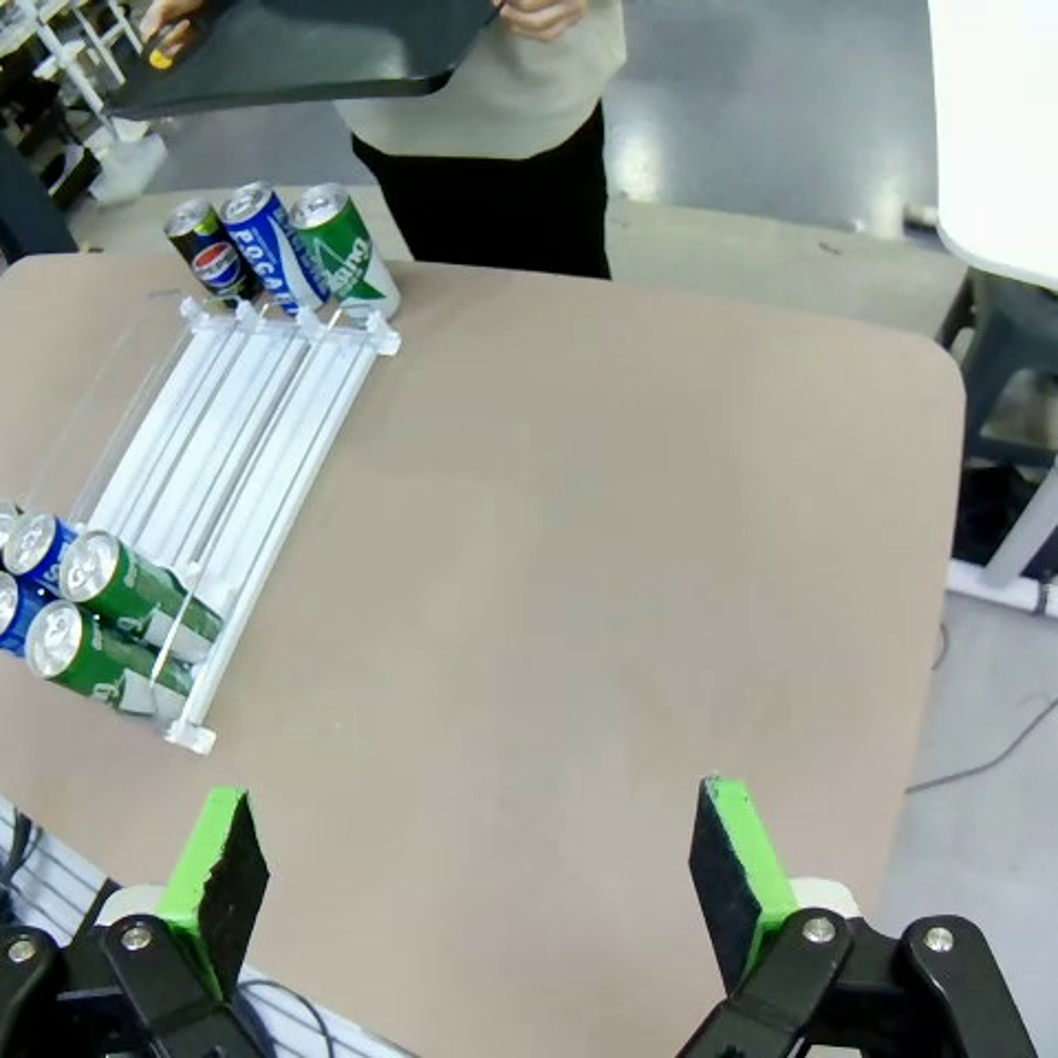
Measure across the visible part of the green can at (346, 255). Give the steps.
Real span ~ 4.7 cm
Opposite edges: (322, 269), (373, 241)
Apparent span = sqrt((373 - 322)**2 + (269 - 241)**2) = 58 px
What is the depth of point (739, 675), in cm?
48.5
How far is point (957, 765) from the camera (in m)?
1.209
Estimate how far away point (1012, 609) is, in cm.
128.7
